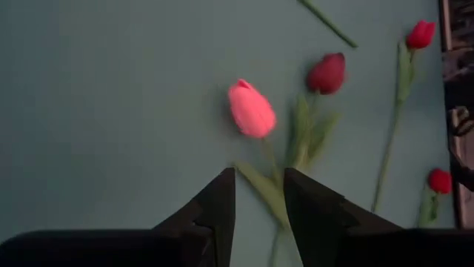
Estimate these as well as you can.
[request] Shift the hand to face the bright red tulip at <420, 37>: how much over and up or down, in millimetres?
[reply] 289 right, 74 up
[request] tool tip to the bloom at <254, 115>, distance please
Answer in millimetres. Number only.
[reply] 84
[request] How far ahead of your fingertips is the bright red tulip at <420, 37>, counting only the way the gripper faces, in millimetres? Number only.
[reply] 329
